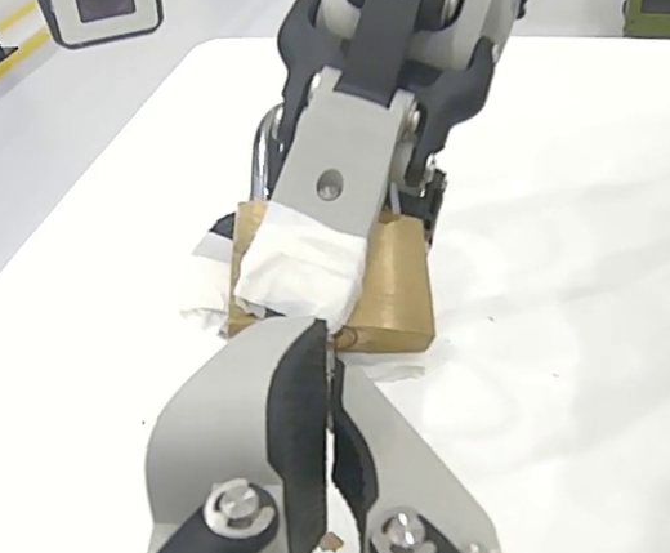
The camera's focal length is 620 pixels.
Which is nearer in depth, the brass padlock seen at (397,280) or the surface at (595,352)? the brass padlock seen at (397,280)
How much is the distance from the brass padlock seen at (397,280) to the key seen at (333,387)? approx. 2.9 cm
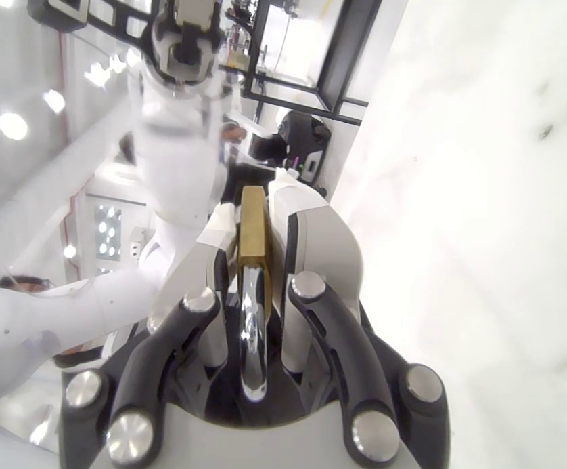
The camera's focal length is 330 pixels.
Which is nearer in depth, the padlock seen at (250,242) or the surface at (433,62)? the padlock seen at (250,242)
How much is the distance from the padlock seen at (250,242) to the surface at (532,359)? approx. 21.2 cm
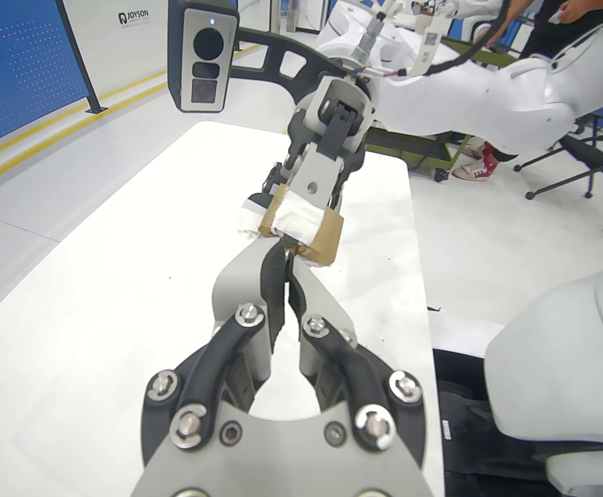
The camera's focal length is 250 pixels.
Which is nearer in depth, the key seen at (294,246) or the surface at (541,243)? the key seen at (294,246)
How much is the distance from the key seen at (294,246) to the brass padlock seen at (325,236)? approx. 1.7 cm
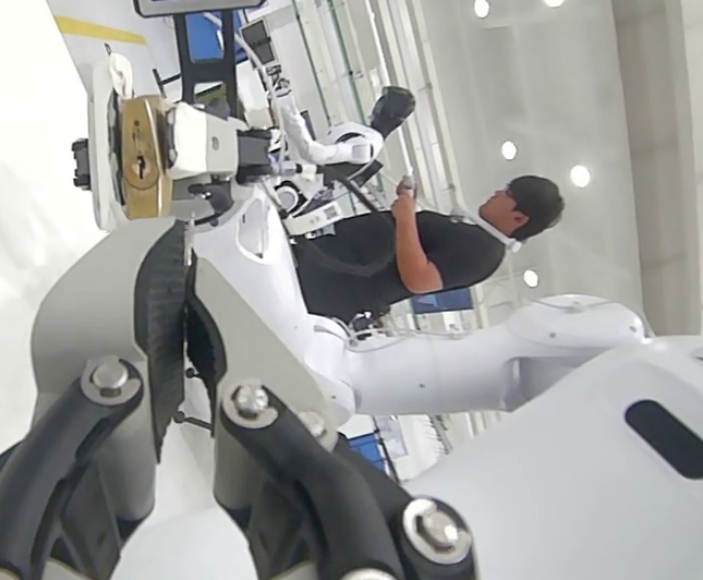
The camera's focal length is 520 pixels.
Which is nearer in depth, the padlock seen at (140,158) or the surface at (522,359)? the padlock seen at (140,158)
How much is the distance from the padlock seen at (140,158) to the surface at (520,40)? approx. 555.0 cm
